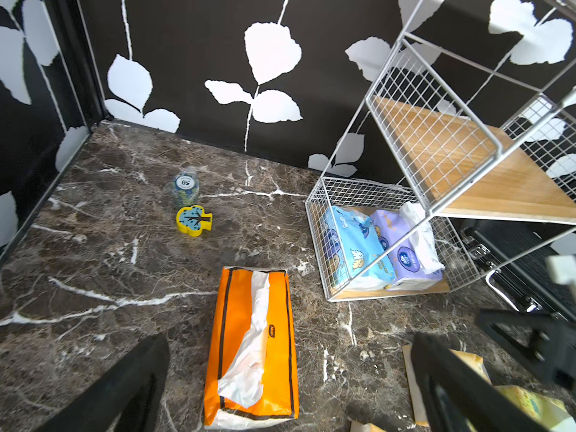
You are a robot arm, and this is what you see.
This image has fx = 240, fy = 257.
(1) I want to know how far the point at (x=190, y=278) is from the point at (x=233, y=185). (Unit: inches) Return JSON.
Solution: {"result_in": 7.5}
(2) Does the gap between the lens and the point at (x=190, y=278) exceed 30 inches? Return JSON.
Solution: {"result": false}
(3) Estimate the camera's range to the point at (x=273, y=75). (Unit: inches) Return JSON.
Solution: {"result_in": 17.7}
(4) Could you work out the distance between the point at (x=273, y=75) and the point at (x=471, y=394) in inches? Return JSON.
Solution: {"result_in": 19.3}
(5) Which lies at a shorter distance from the camera: the point at (x=471, y=394) or the point at (x=194, y=354)? Return JSON.
Solution: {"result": "point at (x=471, y=394)"}
(6) distance camera the point at (x=249, y=127)
(Unit: inches) Return JSON.
Solution: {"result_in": 21.0}
(7) What's the camera's distance to the point at (x=167, y=45) in inches? Return JSON.
Solution: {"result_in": 16.0}
